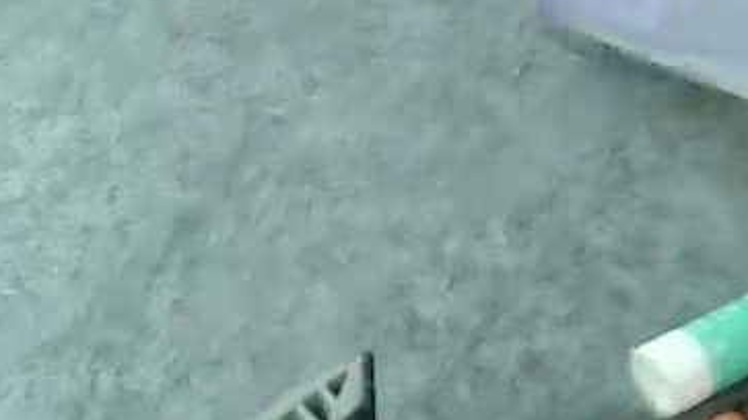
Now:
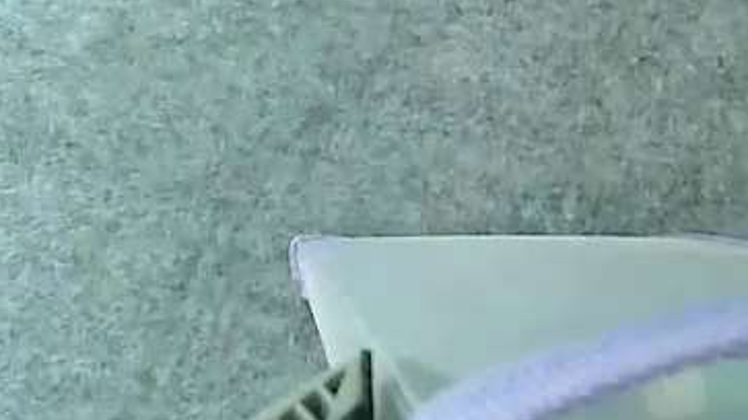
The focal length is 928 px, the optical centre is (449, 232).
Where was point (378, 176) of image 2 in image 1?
[269, 263]
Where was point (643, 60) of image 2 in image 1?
[526, 67]
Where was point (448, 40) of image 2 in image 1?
[310, 111]
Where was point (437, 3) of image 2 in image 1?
[289, 81]
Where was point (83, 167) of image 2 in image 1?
out of view
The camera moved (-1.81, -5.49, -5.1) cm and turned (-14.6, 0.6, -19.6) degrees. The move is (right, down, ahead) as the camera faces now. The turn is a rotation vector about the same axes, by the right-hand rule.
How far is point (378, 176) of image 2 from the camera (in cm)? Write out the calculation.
Same point in image 1: (269, 263)
Lens distortion: small
Without the rotation = (269, 263) rotated by (14.6, -0.6, 19.6) degrees = (294, -40)
Parallax in y = -40 - 176 = -216 px
Pixels from centre = -40 - 232 = -272 px
Depth = (focal length * move down - pixels from centre * move ahead) / parallax = (928 * (-5.49) - (-272) * (-5.1)) / (-216) = (-5094.72 - 1387.2) / (-216) = -6481.92 / (-216) = 30.0 cm
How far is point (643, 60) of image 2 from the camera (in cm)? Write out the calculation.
Same point in image 1: (526, 67)
Lens distortion: small
Without the rotation = (526, 67) rotated by (14.6, -0.6, 19.6) degrees = (619, -151)
Parallax in y = -151 - 60 = -211 px
Pixels from centre = -151 - 232 = -383 px
Depth = (focal length * move down - pixels from centre * move ahead) / parallax = (928 * (-5.49) - (-383) * (-5.1)) / (-211) = (-5094.72 - 1953.3) / (-211) = -7048.02 / (-211) = 33.4 cm
